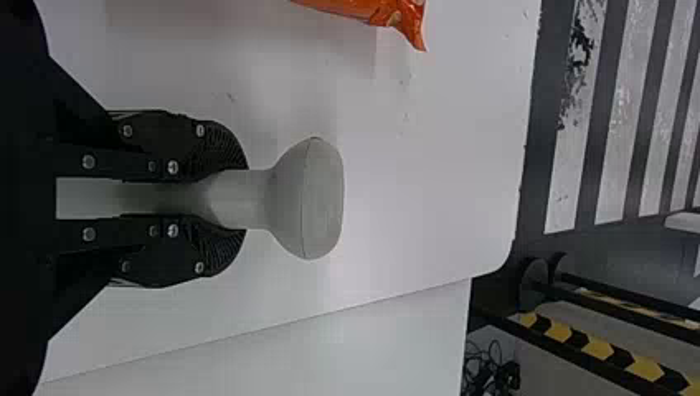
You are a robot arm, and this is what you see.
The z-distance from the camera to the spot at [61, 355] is 21 cm.
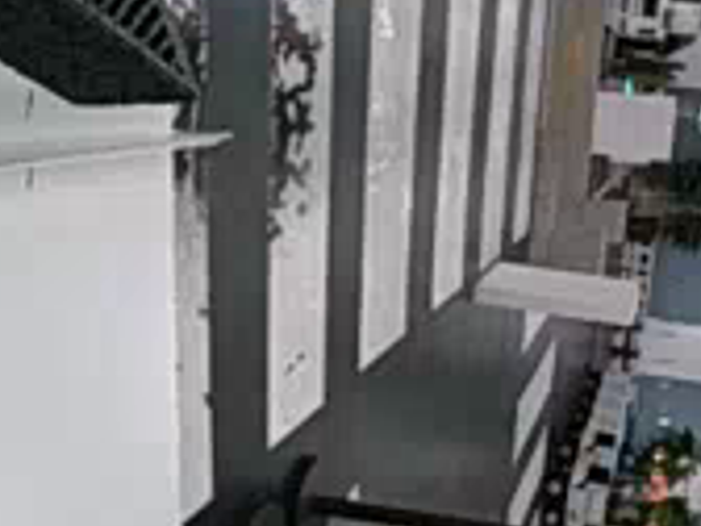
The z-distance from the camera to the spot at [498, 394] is 601 cm.
